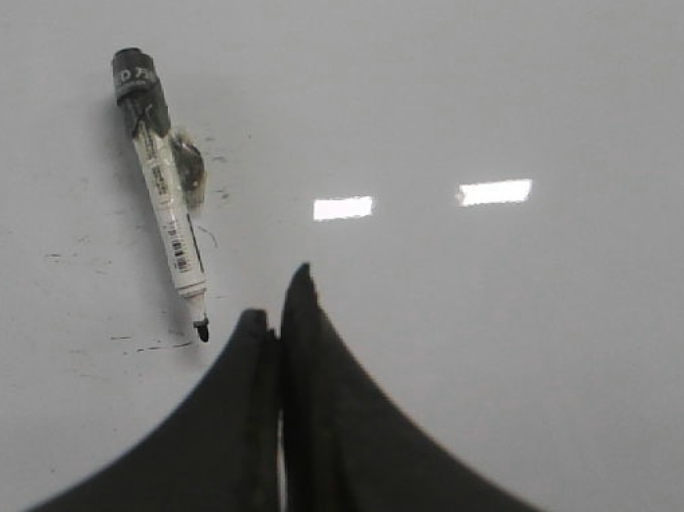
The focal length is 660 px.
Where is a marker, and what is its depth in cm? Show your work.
Location: (140, 97)
Edges: (127, 48), (204, 341)
Apparent size = √((204 - 127)² + (341 - 48)²) = 303 px
Physical size ≈ 13.9 cm
Distance from the camera = focal length · physical size / apparent size = 660 · 13.9 / 303 = 30.3 cm
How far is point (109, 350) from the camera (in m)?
0.316
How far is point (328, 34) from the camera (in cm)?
33.2
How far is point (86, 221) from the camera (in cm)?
32.2
